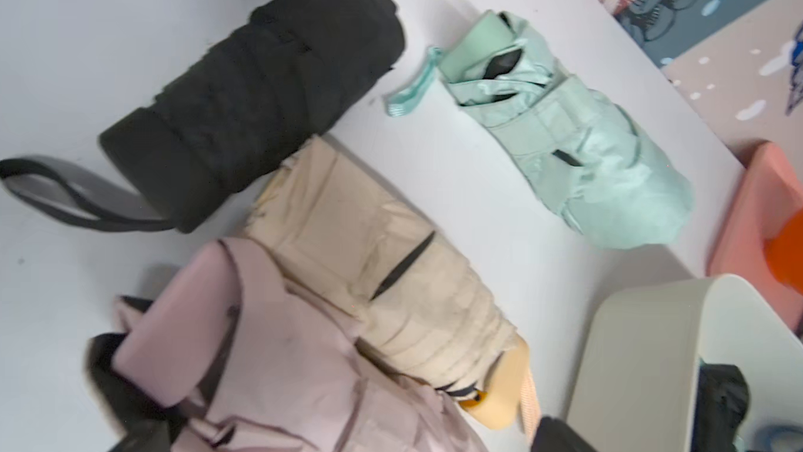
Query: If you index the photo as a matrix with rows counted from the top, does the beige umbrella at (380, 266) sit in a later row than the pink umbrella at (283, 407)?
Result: No
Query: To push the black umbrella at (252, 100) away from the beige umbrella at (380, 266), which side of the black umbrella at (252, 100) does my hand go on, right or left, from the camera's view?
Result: Right
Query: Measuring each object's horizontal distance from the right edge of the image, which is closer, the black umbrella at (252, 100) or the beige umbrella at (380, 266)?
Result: The beige umbrella
